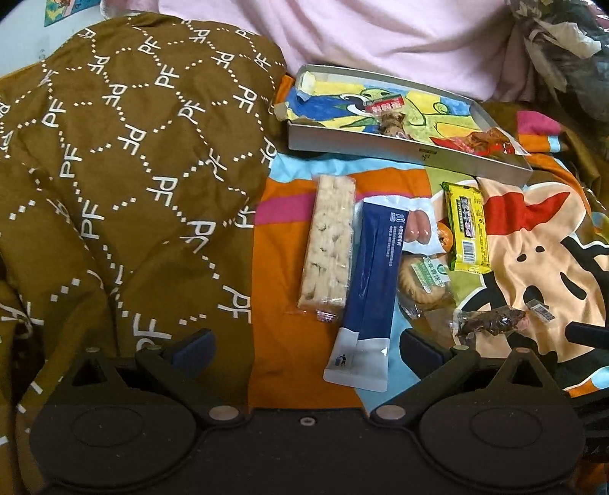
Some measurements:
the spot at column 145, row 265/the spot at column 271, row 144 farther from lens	the spot at column 271, row 144
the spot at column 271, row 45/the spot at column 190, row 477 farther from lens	the spot at column 271, row 45
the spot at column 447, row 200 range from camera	30.2 centimeters
